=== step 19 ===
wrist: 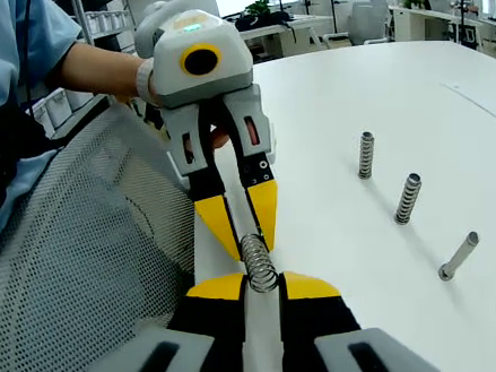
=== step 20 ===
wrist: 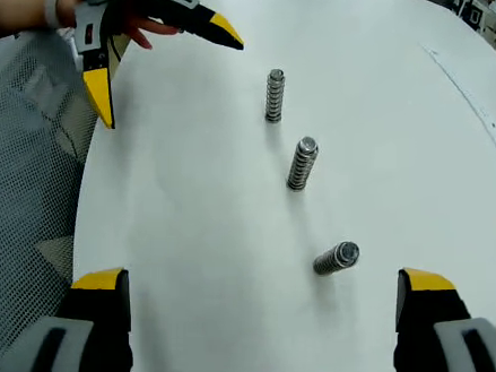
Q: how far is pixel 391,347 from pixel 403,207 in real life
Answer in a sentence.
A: I get 13.1cm.
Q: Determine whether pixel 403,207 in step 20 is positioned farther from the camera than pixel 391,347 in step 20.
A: Yes.
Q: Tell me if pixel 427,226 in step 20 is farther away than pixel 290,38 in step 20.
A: No.
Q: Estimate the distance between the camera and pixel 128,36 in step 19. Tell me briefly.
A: 270.9cm or so.
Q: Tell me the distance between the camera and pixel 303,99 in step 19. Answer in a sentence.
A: It's roughly 45.7cm from the lens.
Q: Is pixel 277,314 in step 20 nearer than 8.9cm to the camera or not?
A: No.
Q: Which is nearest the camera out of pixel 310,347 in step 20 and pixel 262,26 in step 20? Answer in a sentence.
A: Pixel 310,347 in step 20 sits closer.
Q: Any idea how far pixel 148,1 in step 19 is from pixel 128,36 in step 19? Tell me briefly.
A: Estimated: 124.7cm.
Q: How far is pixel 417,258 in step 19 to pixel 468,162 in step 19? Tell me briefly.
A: Roughly 18.4cm in a straight line.
